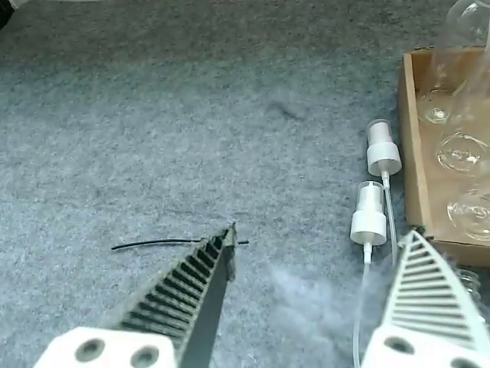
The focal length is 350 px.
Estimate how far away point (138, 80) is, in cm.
36.9
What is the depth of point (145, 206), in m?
0.29
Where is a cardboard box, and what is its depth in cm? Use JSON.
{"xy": [426, 197], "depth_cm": 20.7}
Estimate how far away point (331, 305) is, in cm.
22.6
